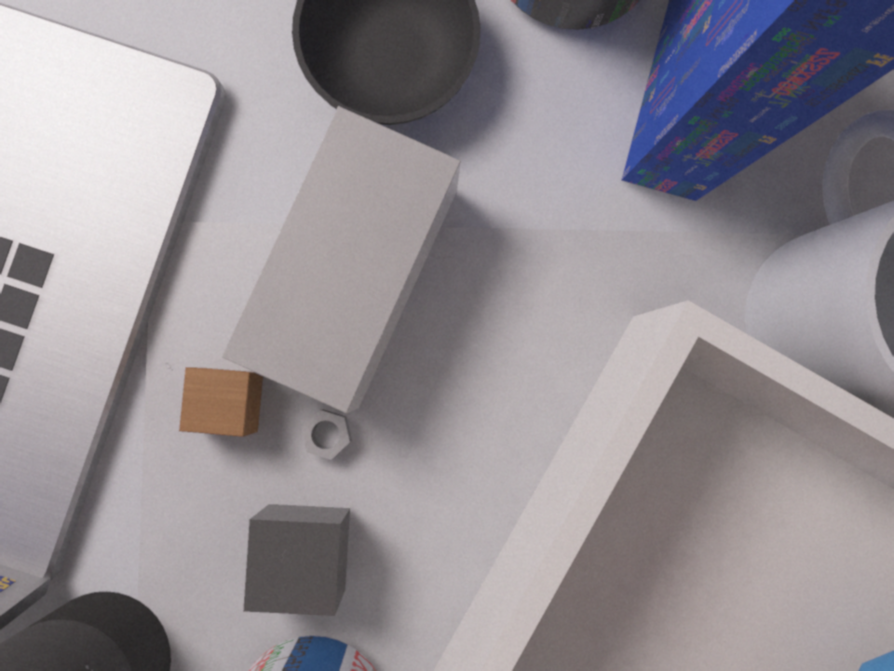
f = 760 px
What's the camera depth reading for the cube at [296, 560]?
The depth is 30.4 centimetres.
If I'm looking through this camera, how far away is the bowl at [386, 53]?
34.9 centimetres, roughly.
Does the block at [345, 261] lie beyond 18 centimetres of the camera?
yes
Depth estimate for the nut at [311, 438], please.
33.3 centimetres, roughly.
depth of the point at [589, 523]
Looks like 26.9 centimetres.
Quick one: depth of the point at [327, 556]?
It's about 30.4 centimetres away.
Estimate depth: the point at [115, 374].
33.2 centimetres.
